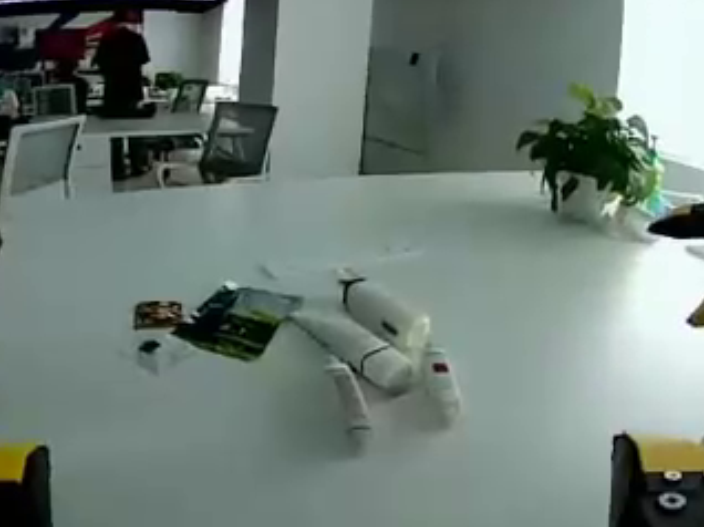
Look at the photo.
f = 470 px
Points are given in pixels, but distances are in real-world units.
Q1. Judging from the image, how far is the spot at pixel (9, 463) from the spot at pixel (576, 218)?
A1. 126 cm

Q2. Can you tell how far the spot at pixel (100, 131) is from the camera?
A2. 225 cm

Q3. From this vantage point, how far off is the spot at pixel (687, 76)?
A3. 195 cm

